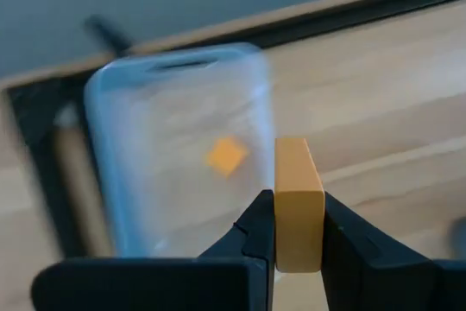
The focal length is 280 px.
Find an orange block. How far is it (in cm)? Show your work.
Position in the image: (299, 194)
Opposite edges: (274, 205), (324, 205)
Size in pixels = 324 − 274 = 50 px
Real size ≈ 1.5 cm
Depth = focal length × real size / size in pixels = 280 × 1.5 / 50 = 8.4 cm
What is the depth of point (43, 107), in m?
0.29
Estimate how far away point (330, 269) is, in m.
0.09
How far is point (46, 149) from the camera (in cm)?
29.7
